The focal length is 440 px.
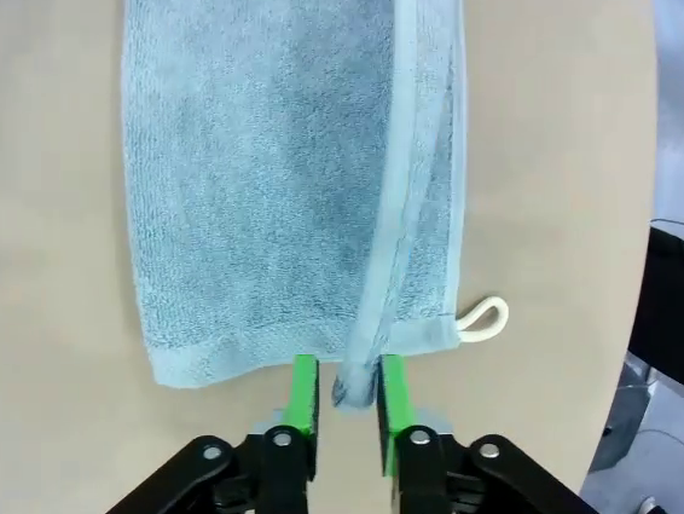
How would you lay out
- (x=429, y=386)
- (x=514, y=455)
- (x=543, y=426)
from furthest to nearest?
1. (x=543, y=426)
2. (x=429, y=386)
3. (x=514, y=455)

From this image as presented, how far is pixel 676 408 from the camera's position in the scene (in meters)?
1.53

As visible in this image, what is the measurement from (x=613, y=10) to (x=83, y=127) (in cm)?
30.1

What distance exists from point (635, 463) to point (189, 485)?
224.5 centimetres

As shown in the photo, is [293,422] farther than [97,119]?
No

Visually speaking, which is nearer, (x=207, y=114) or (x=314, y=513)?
(x=207, y=114)

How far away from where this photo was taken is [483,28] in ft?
0.63

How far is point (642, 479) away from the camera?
161.7 cm

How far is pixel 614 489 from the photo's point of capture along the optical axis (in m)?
1.58

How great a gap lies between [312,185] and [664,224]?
5.322 ft

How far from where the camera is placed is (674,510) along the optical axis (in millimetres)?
1798

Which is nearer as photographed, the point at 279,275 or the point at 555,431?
the point at 279,275

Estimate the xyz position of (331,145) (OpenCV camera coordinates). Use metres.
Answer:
(-0.004, -0.050, 0.193)

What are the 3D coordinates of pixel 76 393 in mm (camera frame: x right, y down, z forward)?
(-145, 73, 200)

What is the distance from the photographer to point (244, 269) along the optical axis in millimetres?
197

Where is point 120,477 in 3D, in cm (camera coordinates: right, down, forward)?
(-13.3, 13.0, 21.5)

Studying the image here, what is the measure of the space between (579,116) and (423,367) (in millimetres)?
165

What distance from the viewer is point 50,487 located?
0.686 feet

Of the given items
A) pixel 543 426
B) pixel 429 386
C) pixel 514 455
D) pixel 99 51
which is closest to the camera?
pixel 514 455

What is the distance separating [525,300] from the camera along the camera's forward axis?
23.0cm

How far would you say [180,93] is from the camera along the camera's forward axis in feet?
0.58

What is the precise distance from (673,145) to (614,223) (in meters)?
1.50

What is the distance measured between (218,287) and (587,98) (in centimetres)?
22.3
